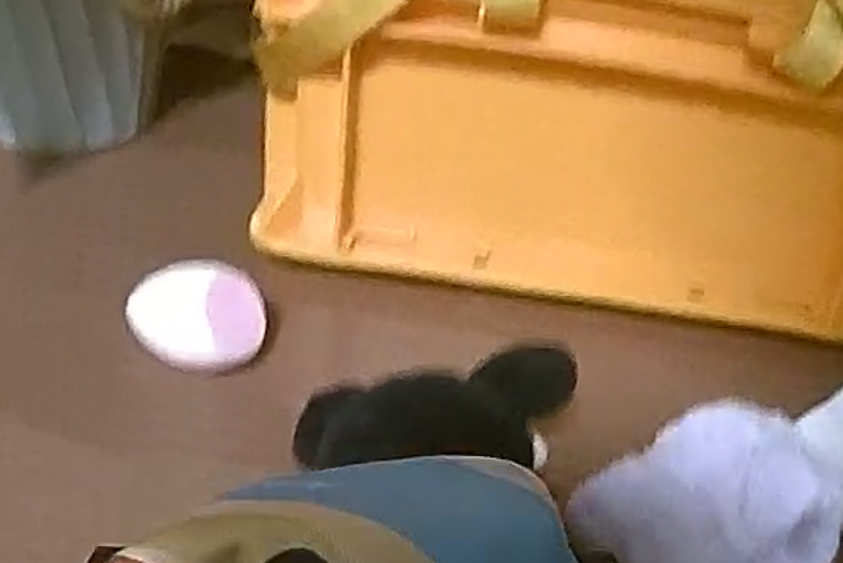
Question: Cutting a strip off one side of this photo to lose the sunflower vase but keep the pink-white puff, which side should I cut, right or left?
Answer: Left.

Question: To pan the camera from the sunflower vase toward the pink-white puff, which way should it turn, left or right?
Answer: Right.

Question: Which of the pink-white puff or the orange basket seen at 593,136 would a compact lightbox more easily hold for photographing?
Answer: The pink-white puff.

